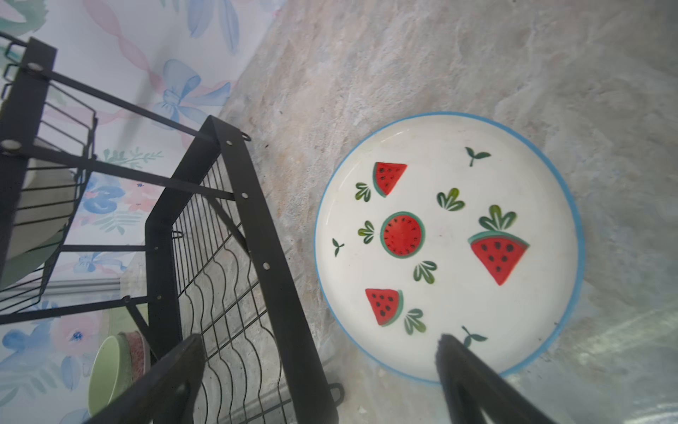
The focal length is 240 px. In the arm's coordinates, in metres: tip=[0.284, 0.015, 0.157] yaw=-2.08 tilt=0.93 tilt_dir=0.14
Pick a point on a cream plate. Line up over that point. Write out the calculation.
Cream plate: pixel (450, 239)
Going straight down, the gripper lands at: (421, 305)
Offset right in the picture ≈ 0.028 m
Offset up in the picture ≈ 0.050 m
Picture right, in the arm's axes = (cos(yaw), sin(yaw)) = (cos(-2.08), sin(-2.08)) = (-0.487, -0.873)
Picture up, in the arm's axes = (-sin(yaw), cos(yaw)) = (0.873, -0.487)
Move = offset right × picture right + offset up × picture up = 0.028 × (-0.487, -0.873) + 0.050 × (0.873, -0.487) = (0.030, -0.049) m
Goal = tip + move = (0.284, 0.015) + (0.030, -0.049) = (0.314, -0.034) m
Distance to move = √(0.030² + (-0.049)²) = 0.057 m
Already lined up (within 0.02 m)? 0.057 ≥ 0.02, so no
